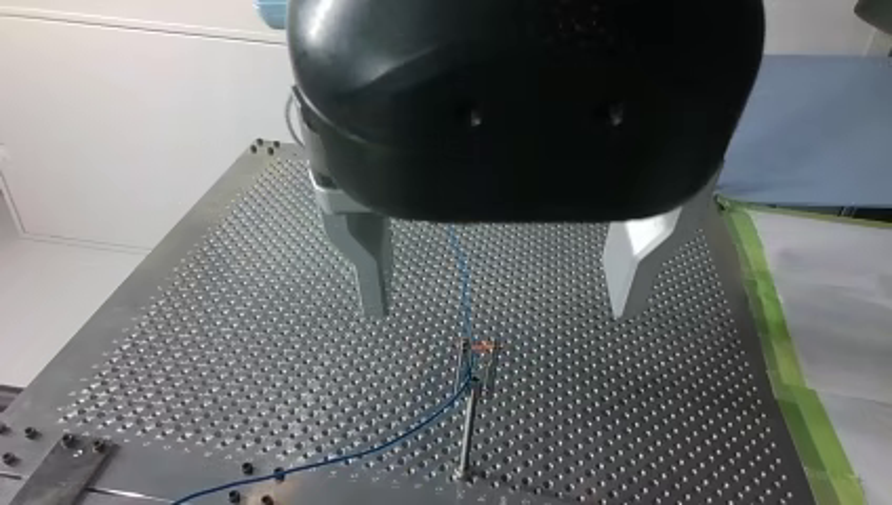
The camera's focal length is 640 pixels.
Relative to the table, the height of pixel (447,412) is 0.0 centimetres.
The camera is 50.9 centimetres above the table.
